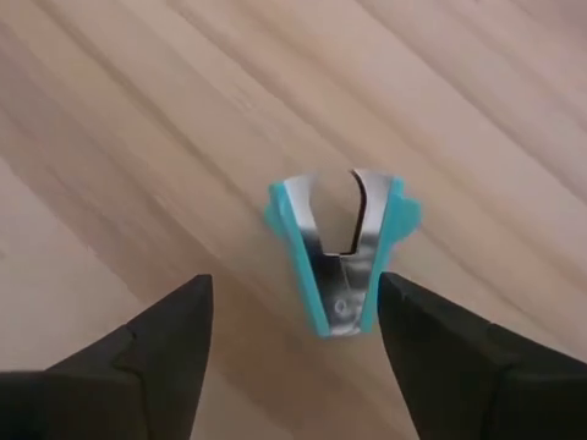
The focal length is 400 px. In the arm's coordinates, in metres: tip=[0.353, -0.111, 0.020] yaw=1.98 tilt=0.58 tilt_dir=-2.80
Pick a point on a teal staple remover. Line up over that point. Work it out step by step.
Teal staple remover: pixel (339, 275)
Where the gripper would land: (285, 294)
Offset right in the image ~ 0.017 m
Offset up in the image ~ 0.006 m
Image right, in the arm's axes = (cos(yaw), sin(yaw)) = (cos(1.98), sin(1.98)) = (-0.398, 0.917)
Image up, in the arm's axes = (-sin(yaw), cos(yaw)) = (-0.917, -0.398)
Move = offset right * image right + offset up * image up = 0.017 * (-0.398, 0.917) + 0.006 * (-0.917, -0.398) = (-0.012, 0.013) m
Target = tip + move = (0.353, -0.111) + (-0.012, 0.013) = (0.341, -0.098) m
Length of the move = sqrt((-0.012)**2 + 0.013**2) = 0.018 m
Lined up to begin with (within 0.02 m)? 0.018 < 0.02, so yes
